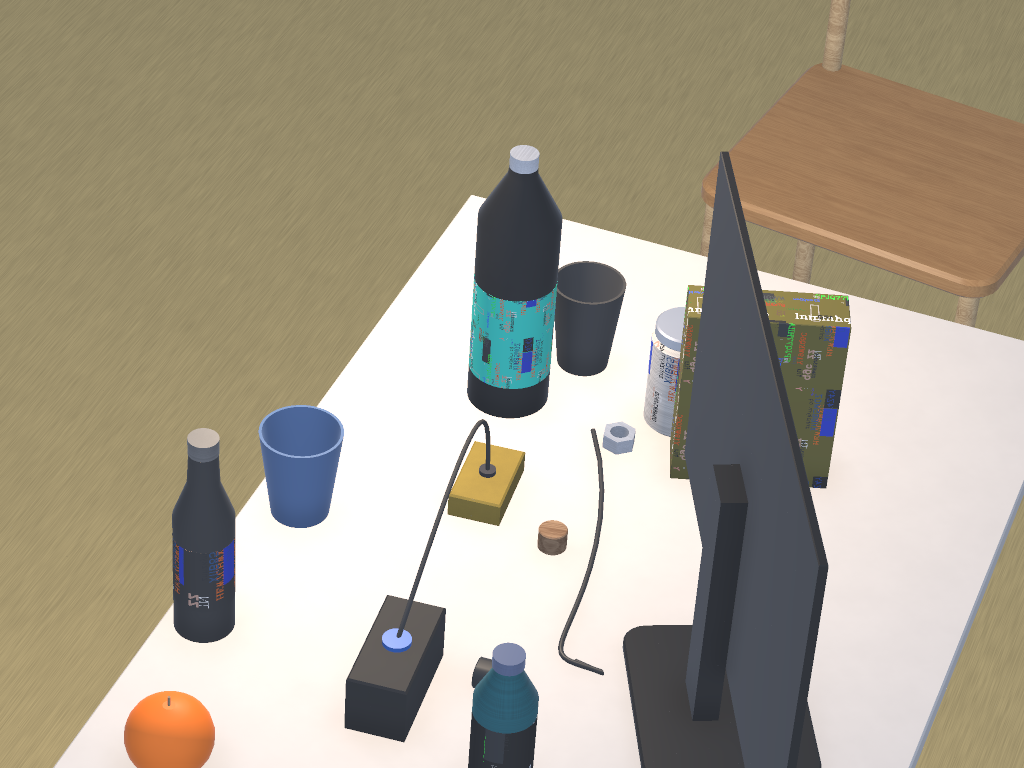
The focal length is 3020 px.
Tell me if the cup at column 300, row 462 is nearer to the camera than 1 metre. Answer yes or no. no
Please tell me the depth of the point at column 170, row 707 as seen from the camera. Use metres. 2.75 metres
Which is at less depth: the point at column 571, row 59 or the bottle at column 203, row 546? the bottle at column 203, row 546
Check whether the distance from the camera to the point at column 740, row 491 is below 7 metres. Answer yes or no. yes
